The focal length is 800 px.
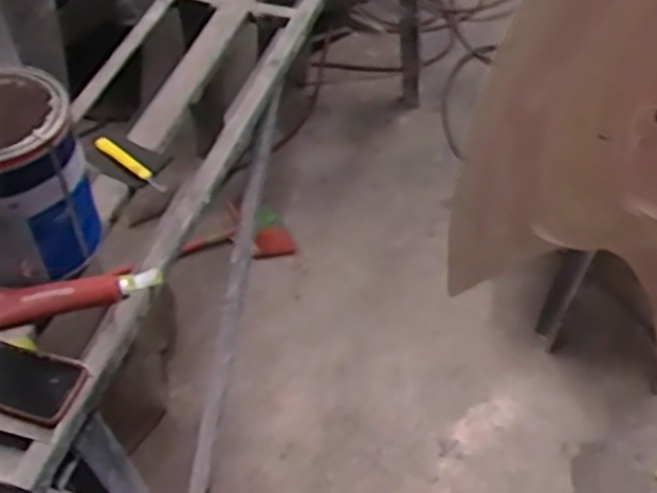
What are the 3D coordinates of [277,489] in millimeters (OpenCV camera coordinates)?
(-110, 526, 1735)

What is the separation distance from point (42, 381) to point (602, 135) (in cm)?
66.9

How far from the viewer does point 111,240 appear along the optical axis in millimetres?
2297

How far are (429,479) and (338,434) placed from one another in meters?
0.22

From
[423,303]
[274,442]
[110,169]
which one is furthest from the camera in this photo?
[423,303]

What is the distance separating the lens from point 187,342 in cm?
197.7

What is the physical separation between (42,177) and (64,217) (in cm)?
6.9

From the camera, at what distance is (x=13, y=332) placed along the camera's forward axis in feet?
3.12

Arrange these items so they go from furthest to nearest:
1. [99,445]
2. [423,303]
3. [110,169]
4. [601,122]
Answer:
1. [423,303]
2. [110,169]
3. [99,445]
4. [601,122]

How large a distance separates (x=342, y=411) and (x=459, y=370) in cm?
29.4

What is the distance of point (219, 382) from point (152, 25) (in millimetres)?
628

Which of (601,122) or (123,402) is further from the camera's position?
(123,402)

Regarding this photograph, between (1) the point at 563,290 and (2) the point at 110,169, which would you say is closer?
(2) the point at 110,169

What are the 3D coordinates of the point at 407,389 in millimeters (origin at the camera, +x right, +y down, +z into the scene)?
(185, 334, 1879)

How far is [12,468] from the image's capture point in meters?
0.82

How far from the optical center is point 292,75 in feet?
9.59

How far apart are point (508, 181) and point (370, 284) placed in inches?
62.88

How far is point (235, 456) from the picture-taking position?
1775 millimetres

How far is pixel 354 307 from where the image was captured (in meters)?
2.09

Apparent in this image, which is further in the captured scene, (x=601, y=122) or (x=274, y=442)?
(x=274, y=442)

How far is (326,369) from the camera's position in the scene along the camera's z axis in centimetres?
196.9

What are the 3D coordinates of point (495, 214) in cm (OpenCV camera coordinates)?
(11.6, -2.2, 56.3)

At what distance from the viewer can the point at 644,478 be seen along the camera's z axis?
1680 millimetres
